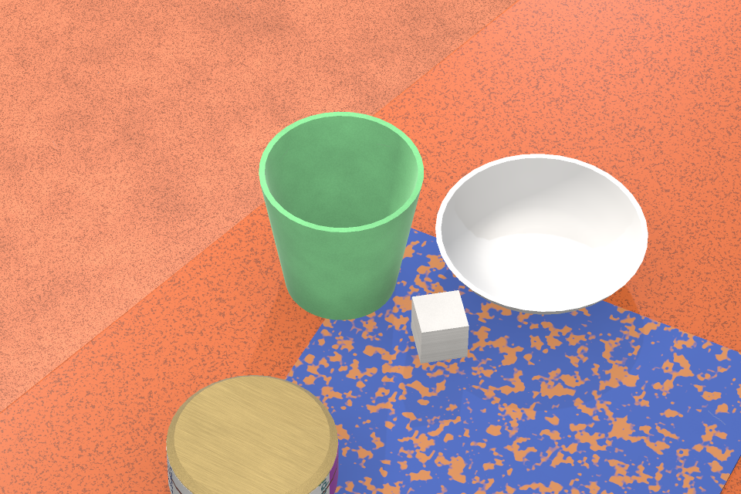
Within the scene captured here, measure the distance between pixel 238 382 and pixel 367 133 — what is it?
0.510ft

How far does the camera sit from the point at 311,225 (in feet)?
5.233

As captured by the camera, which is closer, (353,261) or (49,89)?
(353,261)

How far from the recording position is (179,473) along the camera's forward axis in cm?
155.3

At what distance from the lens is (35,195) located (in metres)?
2.945

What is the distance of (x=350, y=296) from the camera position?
1643 mm

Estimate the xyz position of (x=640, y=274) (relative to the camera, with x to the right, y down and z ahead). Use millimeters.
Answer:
(143, 15, 1688)

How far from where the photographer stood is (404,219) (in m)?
1.610

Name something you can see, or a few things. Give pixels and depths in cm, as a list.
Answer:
- cube [439, 326]: 162.7 cm

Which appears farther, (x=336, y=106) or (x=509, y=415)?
(x=336, y=106)

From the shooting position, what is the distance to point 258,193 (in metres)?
2.950

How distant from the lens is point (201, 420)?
5.157ft

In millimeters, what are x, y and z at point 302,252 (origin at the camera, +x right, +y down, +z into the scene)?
(-35, 3, 1618)

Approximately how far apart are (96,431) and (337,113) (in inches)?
8.13

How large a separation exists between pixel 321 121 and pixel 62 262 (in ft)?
4.173

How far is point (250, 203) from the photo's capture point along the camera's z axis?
2.941 m

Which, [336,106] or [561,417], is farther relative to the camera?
[336,106]

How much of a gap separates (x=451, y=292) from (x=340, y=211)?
3.31 inches
